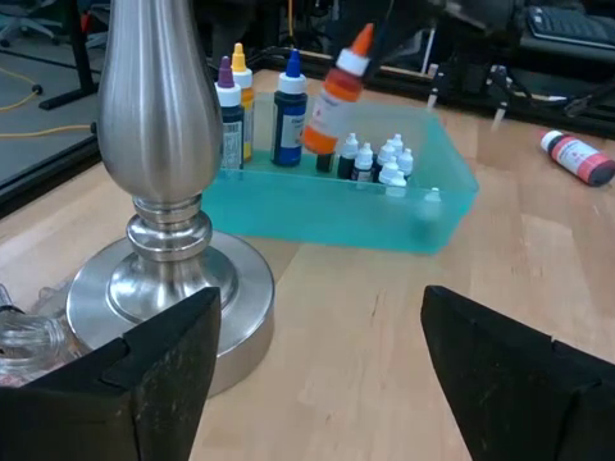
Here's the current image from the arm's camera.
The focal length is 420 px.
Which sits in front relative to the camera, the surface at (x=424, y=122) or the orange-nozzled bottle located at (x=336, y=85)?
The orange-nozzled bottle located at (x=336, y=85).
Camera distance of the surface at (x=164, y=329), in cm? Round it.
I'd say 8 centimetres.
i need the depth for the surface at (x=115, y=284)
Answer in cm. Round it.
I'd say 24 centimetres.
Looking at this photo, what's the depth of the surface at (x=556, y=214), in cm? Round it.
45 centimetres from the camera.
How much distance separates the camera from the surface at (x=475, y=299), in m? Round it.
0.33 metres, roughly.
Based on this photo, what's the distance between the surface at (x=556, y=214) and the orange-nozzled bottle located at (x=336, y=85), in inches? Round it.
Somewhere around 13 inches.
